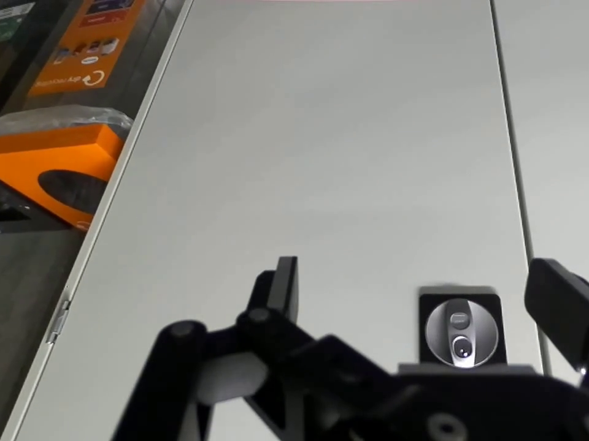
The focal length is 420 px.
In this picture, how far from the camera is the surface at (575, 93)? Depth: 53.1 centimetres.
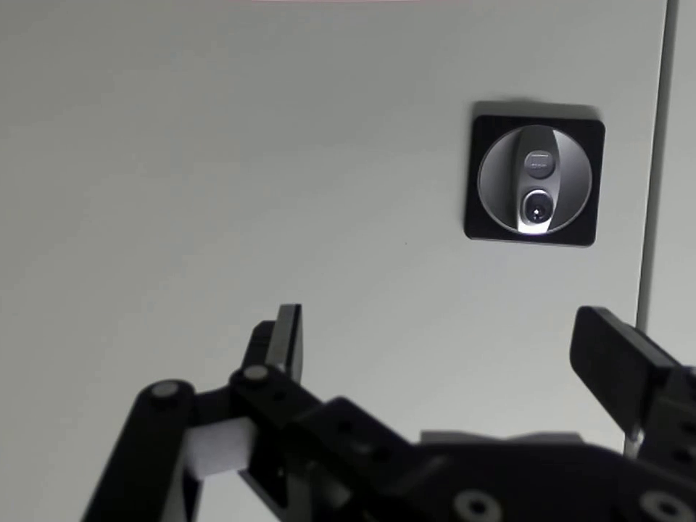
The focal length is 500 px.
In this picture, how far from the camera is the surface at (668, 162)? Depth: 33.7 centimetres.
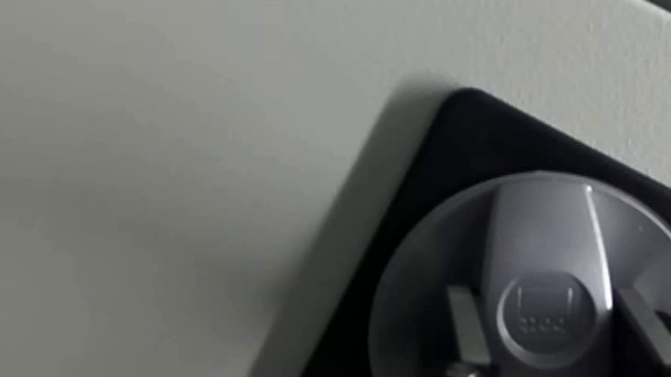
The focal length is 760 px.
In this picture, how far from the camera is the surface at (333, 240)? Depth: 17.1 centimetres.
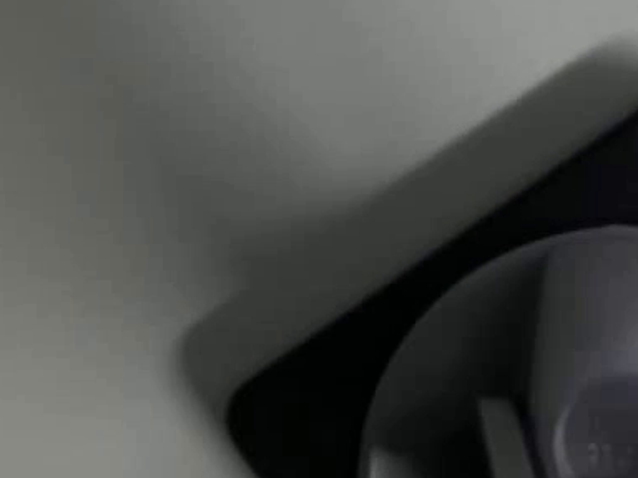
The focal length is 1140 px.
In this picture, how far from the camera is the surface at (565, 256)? Depth: 16.0 centimetres.
